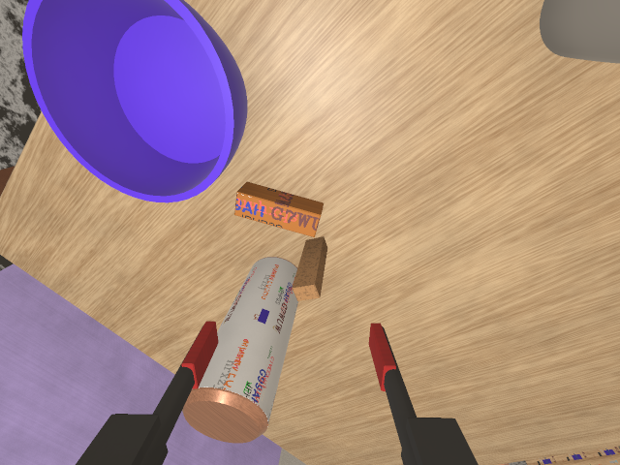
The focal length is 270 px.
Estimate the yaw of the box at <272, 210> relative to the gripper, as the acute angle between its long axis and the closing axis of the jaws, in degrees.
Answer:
About 13 deg.
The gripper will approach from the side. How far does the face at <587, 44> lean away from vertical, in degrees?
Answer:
About 5 deg.
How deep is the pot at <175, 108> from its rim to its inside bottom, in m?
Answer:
About 0.047 m.
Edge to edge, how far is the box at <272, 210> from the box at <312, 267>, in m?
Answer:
About 0.013 m.
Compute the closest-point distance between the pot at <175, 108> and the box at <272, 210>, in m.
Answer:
About 0.018 m.
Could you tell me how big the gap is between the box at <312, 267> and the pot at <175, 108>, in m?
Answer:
About 0.086 m.
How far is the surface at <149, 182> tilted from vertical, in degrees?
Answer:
About 8 deg.
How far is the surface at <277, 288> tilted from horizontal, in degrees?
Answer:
About 90 deg.
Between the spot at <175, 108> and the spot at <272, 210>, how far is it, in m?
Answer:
About 0.101 m.
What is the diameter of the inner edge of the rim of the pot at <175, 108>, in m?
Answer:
About 0.111 m.
